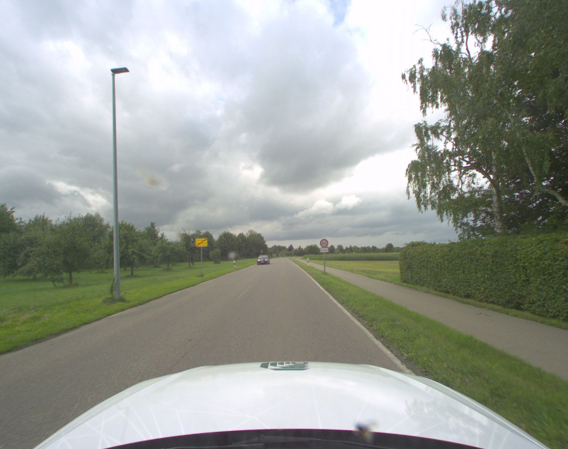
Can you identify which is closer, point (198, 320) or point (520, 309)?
point (198, 320)

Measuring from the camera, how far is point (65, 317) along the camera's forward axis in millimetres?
7549

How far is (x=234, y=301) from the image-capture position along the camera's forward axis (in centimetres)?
918

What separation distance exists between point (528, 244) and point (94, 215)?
71.6 metres

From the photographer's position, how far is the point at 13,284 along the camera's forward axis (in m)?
25.8

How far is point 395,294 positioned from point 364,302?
6.21 m

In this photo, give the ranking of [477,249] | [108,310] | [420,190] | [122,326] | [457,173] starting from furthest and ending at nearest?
[457,173] → [420,190] → [477,249] → [108,310] → [122,326]

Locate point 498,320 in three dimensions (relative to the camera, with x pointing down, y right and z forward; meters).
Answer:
(2.70, 6.10, 8.24)

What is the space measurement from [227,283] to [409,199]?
11.4 m

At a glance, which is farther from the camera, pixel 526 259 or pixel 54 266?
pixel 54 266

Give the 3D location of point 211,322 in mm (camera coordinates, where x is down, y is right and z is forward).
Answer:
(2169, -1617, 6402)

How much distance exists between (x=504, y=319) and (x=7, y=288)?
3095 cm

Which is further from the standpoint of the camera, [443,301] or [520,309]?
[443,301]

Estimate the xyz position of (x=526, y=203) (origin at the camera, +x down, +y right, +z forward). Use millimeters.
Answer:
(-1034, 12669, 15722)

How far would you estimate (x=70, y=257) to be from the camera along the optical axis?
72.0 ft

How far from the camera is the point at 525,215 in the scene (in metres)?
14.3

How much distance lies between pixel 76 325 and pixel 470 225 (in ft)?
62.7

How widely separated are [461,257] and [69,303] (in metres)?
14.9

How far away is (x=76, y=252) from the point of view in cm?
2208

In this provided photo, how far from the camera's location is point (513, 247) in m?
9.66

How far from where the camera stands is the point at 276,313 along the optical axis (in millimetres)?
7194

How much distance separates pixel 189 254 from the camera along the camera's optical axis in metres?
49.0

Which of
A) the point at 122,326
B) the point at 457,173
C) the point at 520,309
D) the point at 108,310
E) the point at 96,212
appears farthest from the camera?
the point at 96,212
